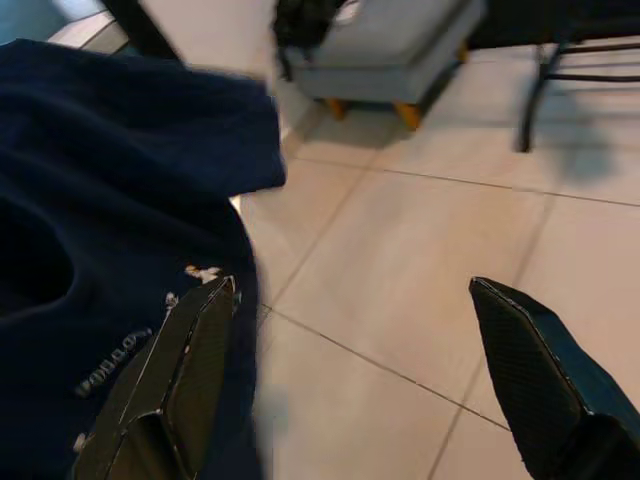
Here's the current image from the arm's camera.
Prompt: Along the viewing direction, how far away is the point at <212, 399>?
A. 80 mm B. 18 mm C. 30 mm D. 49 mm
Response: A

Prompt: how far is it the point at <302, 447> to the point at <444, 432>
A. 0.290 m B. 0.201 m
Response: A

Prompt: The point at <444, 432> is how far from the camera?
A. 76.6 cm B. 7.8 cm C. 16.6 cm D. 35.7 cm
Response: A

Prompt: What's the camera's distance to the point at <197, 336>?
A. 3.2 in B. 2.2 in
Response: A

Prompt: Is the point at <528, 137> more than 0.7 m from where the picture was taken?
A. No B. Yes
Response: B

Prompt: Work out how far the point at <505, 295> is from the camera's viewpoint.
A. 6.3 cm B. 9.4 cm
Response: B

